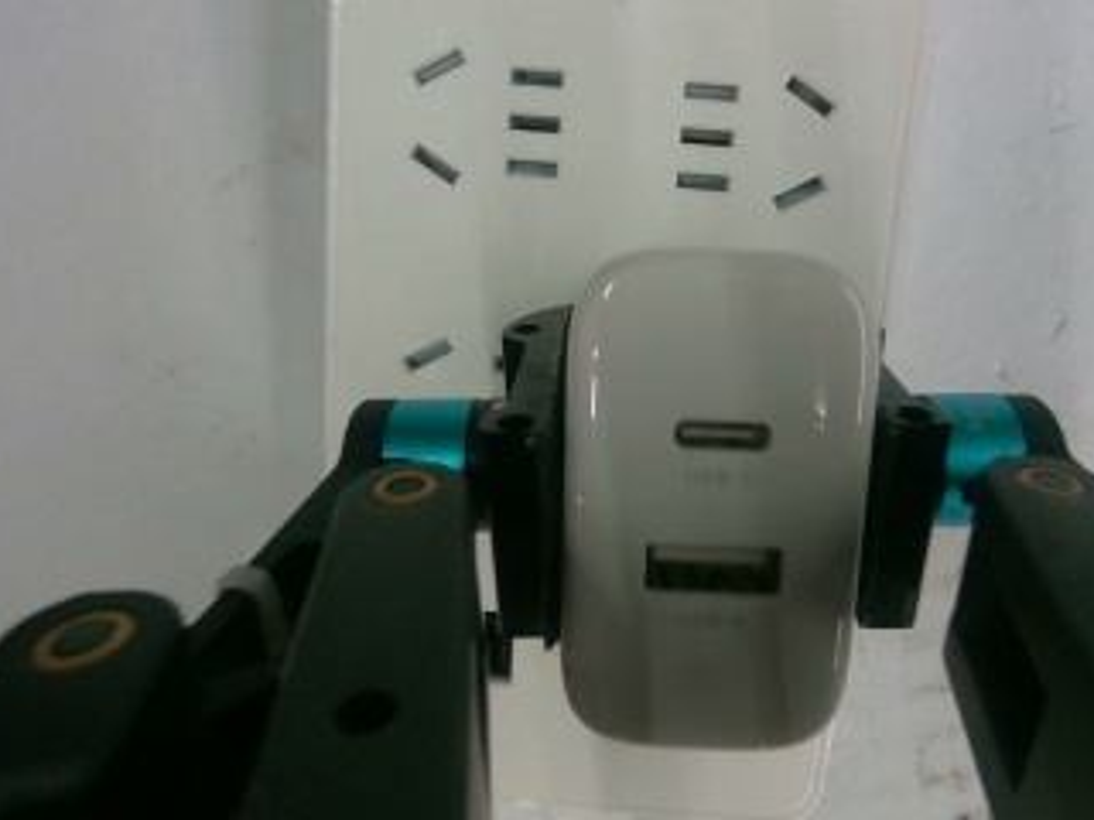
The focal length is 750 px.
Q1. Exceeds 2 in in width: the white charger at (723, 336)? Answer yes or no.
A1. No

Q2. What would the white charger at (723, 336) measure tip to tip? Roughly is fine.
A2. About 2 in

